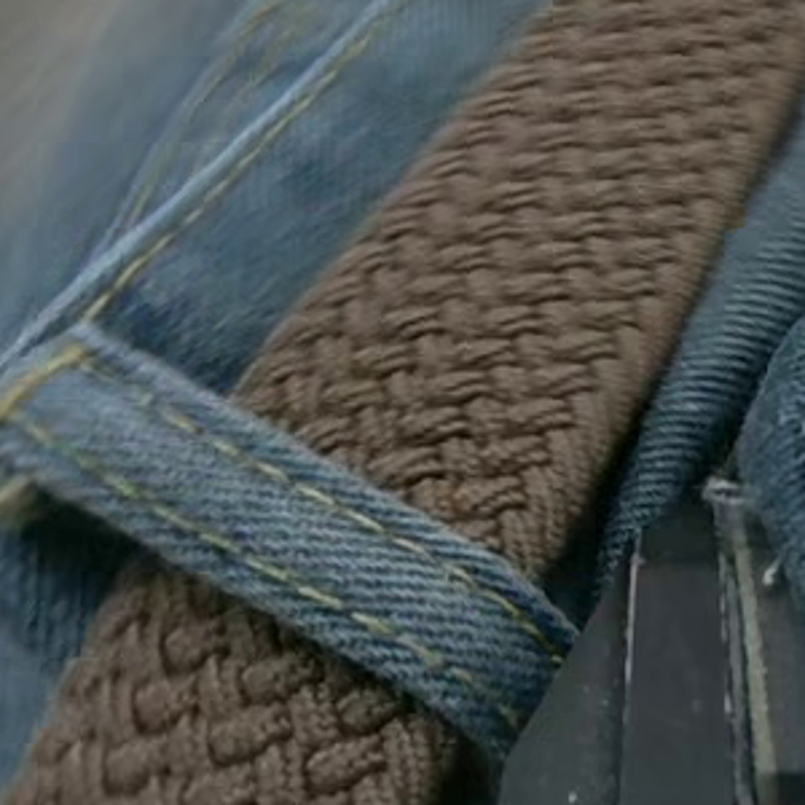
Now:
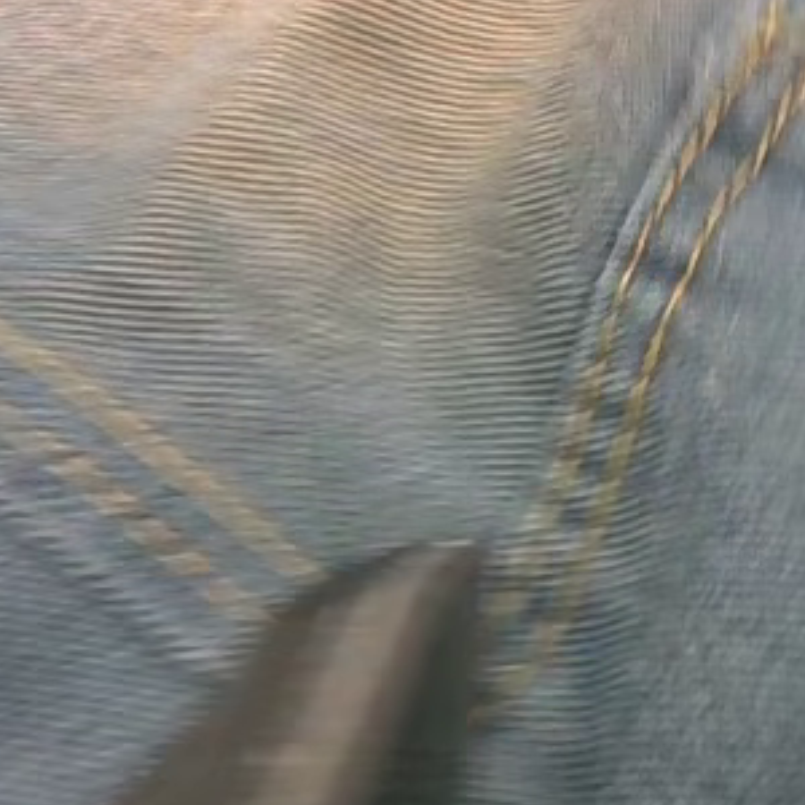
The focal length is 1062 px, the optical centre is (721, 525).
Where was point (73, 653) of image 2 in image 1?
out of view
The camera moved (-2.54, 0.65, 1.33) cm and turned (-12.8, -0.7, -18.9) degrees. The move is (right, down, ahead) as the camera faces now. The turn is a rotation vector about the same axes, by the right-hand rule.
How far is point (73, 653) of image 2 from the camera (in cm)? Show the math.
In image 1: out of view, so can't triangulate
Estimated depth ≈ 9.0 cm
